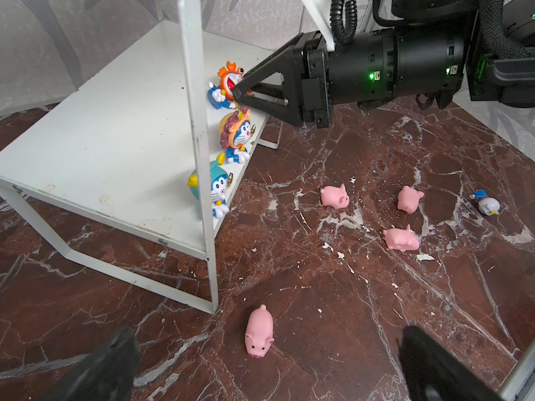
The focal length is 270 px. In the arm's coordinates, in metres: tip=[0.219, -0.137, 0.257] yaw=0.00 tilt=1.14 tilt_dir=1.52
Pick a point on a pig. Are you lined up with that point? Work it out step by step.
Pig: pixel (258, 338)
Spot straight below the gripper: (239, 393)
Offset right in the picture ≈ 0.018 m
Offset up in the picture ≈ 0.046 m
Picture right, in the arm's axes = (cos(yaw), sin(yaw)) = (cos(0.00), sin(0.00)) = (1.000, 0.000)
Picture up, in the arm's axes = (-sin(yaw), cos(yaw)) = (0.000, 1.000)
Move = offset right × picture right + offset up × picture up = 0.018 × (1.000, 0.000) + 0.046 × (0.000, 1.000) = (0.018, 0.046) m
New position = tip + move = (0.219, -0.137) + (0.018, 0.046) = (0.237, -0.091) m
Length of the move = √(0.018² + 0.046²) = 0.049 m
Lined up (within 0.02 m)? 0.049 ≥ 0.02, so no
